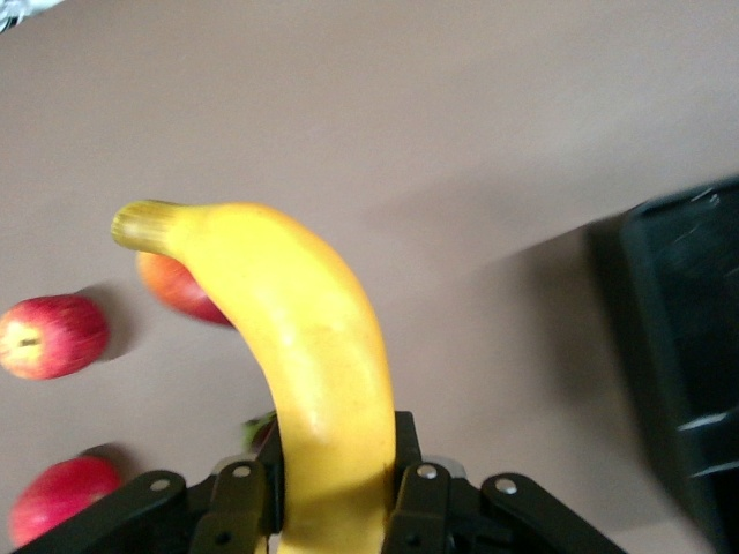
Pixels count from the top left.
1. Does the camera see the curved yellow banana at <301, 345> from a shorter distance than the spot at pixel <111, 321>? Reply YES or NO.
YES
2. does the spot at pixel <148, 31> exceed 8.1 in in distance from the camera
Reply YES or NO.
YES
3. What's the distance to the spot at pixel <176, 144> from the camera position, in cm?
The camera is 38.3 cm from the spot at pixel <176, 144>.
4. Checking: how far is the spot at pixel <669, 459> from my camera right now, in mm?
Depth: 302 mm.
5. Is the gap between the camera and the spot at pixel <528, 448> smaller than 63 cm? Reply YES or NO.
YES
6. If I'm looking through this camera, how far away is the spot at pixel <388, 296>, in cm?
37.6 cm, roughly.
